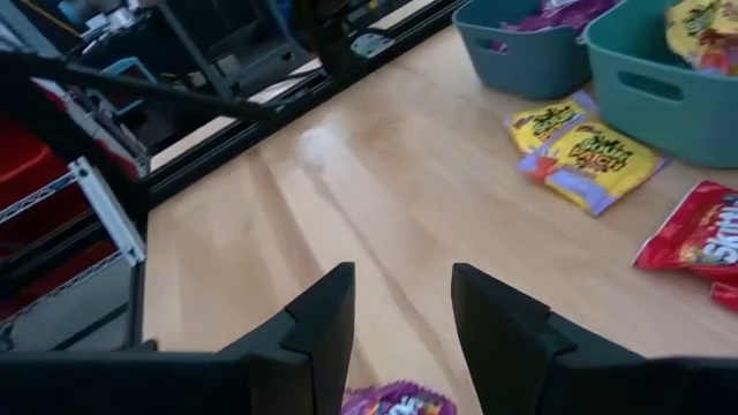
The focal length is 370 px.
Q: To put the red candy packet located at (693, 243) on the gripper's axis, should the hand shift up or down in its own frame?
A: down
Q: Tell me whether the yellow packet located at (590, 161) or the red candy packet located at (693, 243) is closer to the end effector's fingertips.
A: the red candy packet
